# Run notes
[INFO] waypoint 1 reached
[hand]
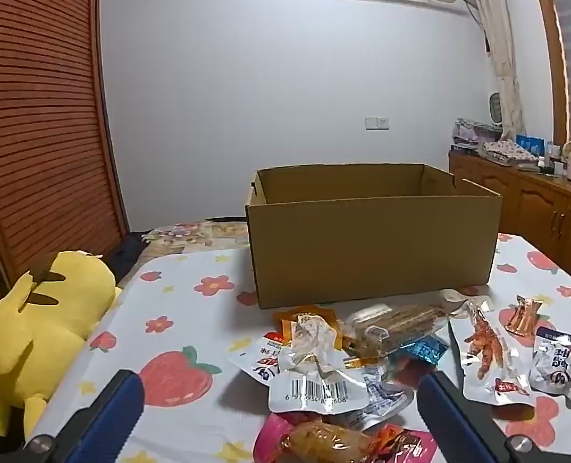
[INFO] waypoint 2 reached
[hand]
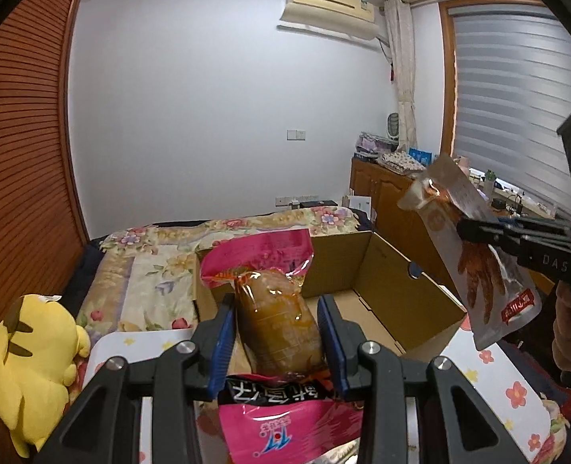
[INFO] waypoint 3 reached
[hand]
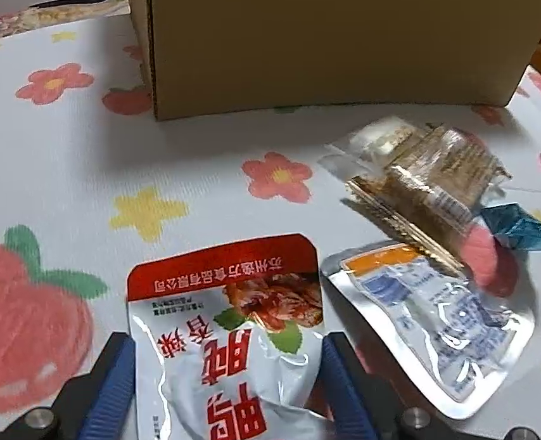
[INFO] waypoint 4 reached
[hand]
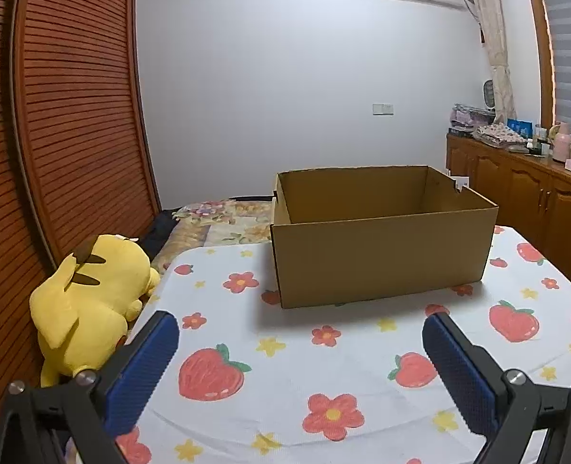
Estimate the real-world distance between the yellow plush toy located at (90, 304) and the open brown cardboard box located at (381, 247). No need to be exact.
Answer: It's about 0.6 m.
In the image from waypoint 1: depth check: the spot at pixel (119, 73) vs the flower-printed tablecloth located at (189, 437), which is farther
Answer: The spot at pixel (119, 73) is more distant.
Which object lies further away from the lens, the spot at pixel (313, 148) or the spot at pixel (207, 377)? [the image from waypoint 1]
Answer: The spot at pixel (313, 148).
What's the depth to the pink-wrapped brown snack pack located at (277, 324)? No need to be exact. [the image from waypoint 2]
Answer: Close to 0.1 m.
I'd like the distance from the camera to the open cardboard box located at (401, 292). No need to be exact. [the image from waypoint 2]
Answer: The depth is 0.4 m.
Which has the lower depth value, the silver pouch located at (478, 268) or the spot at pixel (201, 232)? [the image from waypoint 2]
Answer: The closer one is the silver pouch located at (478, 268).
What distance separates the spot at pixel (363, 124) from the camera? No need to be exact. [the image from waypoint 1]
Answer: It's about 2.2 m away.
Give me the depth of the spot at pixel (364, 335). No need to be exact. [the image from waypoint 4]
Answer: Around 0.3 m.
